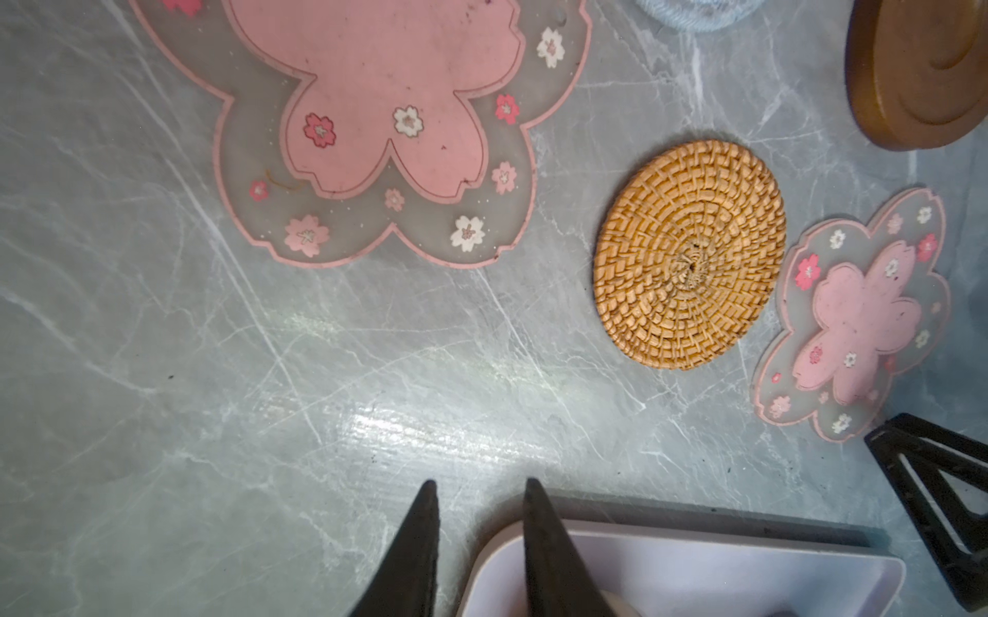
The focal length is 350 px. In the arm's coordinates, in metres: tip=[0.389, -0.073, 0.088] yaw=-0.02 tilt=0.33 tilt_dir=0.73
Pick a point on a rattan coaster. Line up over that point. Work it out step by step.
Rattan coaster: at (691, 245)
Going straight down, the gripper lands at: (446, 379)
Offset right in the picture ≈ 0.121 m
Offset up in the picture ≈ 0.055 m
Picture right, in the arm's axes = (cos(yaw), sin(yaw)) = (cos(-0.02), sin(-0.02)) = (1.000, -0.020)
Picture up, in the arm's axes = (-sin(yaw), cos(yaw)) = (0.020, 1.000)
Move = offset right × picture right + offset up × picture up = 0.121 × (1.000, -0.020) + 0.055 × (0.020, 1.000) = (0.122, 0.053) m
Target = tip + move = (0.389, -0.073) + (0.122, 0.053) = (0.511, -0.020) m
Length of the move = √(0.122² + 0.053²) = 0.133 m
Lined up before the move (within 0.02 m)? 0.133 ≥ 0.02, so no
